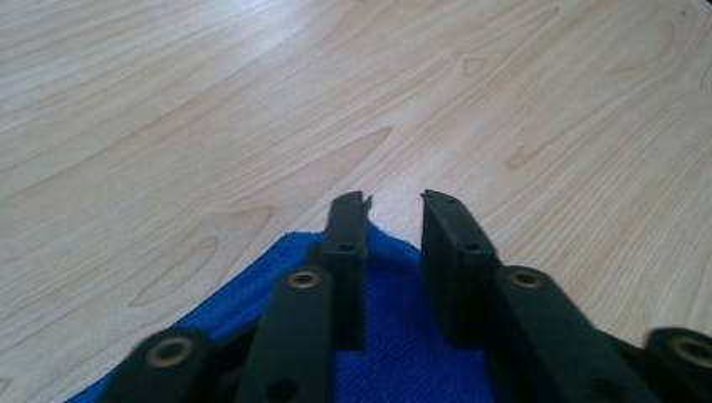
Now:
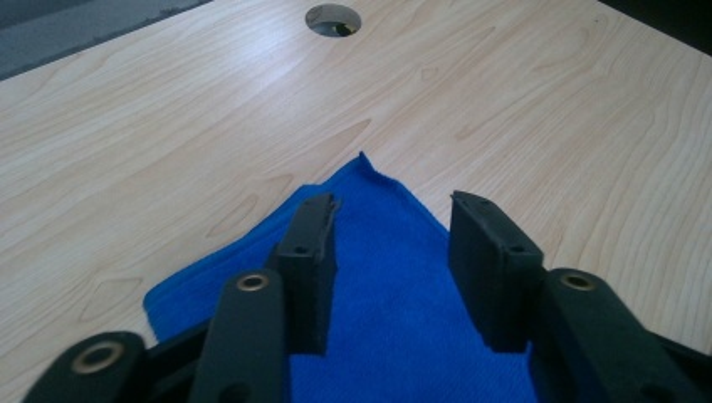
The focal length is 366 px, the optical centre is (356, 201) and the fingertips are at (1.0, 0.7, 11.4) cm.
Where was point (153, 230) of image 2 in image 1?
[43, 291]
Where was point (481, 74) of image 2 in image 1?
[541, 74]
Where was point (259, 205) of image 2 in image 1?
[218, 256]
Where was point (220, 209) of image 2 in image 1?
[157, 258]
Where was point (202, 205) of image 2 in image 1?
[129, 250]
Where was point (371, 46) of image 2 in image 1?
[399, 17]
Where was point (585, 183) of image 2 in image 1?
[674, 246]
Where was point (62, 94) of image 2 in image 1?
out of view
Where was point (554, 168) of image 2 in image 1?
[636, 221]
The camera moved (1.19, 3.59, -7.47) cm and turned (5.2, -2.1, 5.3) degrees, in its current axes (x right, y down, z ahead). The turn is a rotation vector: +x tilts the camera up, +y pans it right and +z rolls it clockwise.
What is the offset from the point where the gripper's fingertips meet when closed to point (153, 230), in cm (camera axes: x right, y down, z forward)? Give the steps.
In image 1: (43, 291)
Lens distortion: small
Without the rotation = (43, 291) rotated by (-5.2, 2.1, -5.3) degrees = (68, 352)
Parallax in y = 352 − 230 = 122 px
Pixels from centre = 352 − 201 = 151 px
Depth = (focal length × move down − pixels from centre × move ahead) / parallax = (366 × 3.59 − 151 × (-7.47)) / 122 = (1313.94 − (-1127.97)) / 122 = 2441.91 / 122 = 20.0 cm
Right of the camera = (x − centre x) × depth / focal length = (153 − 356) × 20.0 / 366 = -11.1 cm
Down from the camera = (y − centre y) × depth / focal length = (230 − 201) × 20.0 / 366 = 1.6 cm
From the fingertips = (right, down, depth) − fingertips = (-11.1, 1.6, 20.0) − (1.0, 0.7, 11.4) = (-12.1, 0.9, 8.6) cm
Is that point where the fingertips would close? no
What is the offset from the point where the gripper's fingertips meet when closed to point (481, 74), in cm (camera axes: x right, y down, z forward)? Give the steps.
In image 1: (541, 74)
Lens distortion: small
Without the rotation = (541, 74) rotated by (-5.2, 2.1, -5.3) degrees = (541, 91)
Parallax in x = 541 − 481 = 60 px
Pixels from centre = 541 − 356 = 185 px
Depth = (focal length × move right − pixels from centre × move ahead) / parallax = (366 × 1.19 − 185 × (-7.47)) / 60 = (435.54 − (-1381.95)) / 60 = 1817.49 / 60 = 30.3 cm
Right of the camera = (x − centre x) × depth / focal length = (481 − 356) × 30.3 / 366 = 10.3 cm
Down from the camera = (y − centre y) × depth / focal length = (74 − 201) × 30.3 / 366 = -10.5 cm
From the fingertips = (right, down, depth) − fingertips = (10.3, -10.5, 30.3) − (1.0, 0.7, 11.4) = (9.3, -11.2, 18.9) cm
Is that point where the fingertips would close? no
